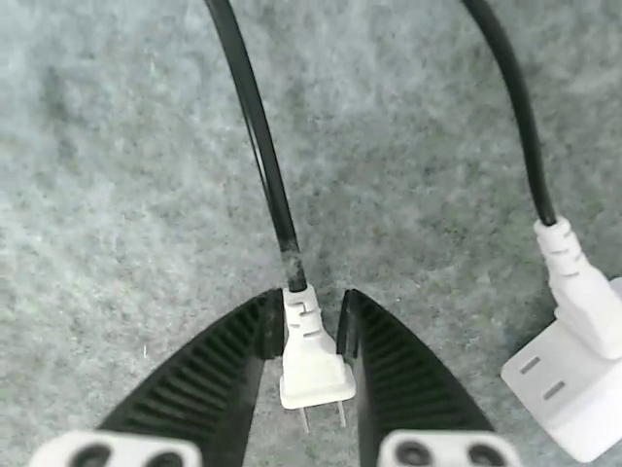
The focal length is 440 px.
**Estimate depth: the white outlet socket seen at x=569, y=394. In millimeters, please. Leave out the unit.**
116

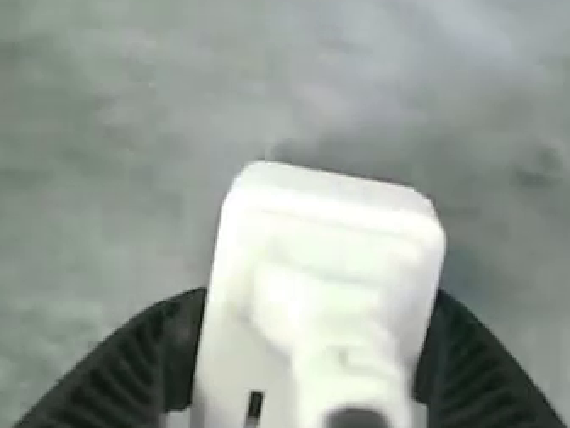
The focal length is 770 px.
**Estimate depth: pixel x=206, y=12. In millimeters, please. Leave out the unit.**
120

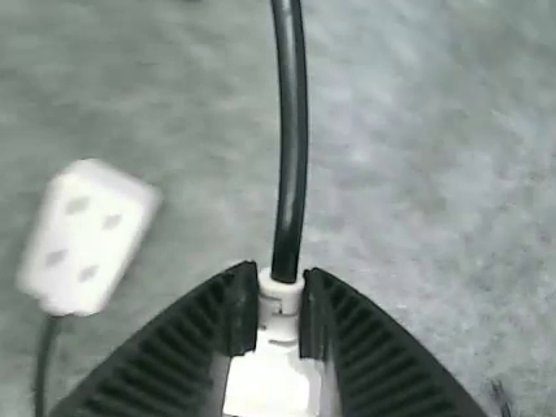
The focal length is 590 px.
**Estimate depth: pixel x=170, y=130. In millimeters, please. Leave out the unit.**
215

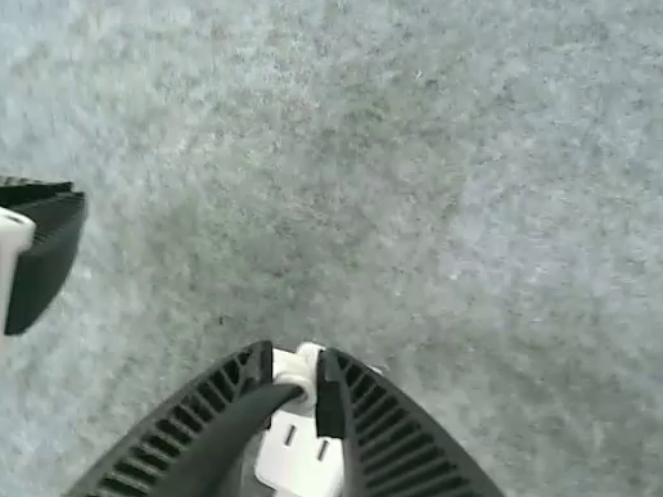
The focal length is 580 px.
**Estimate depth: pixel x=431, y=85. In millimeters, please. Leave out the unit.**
235

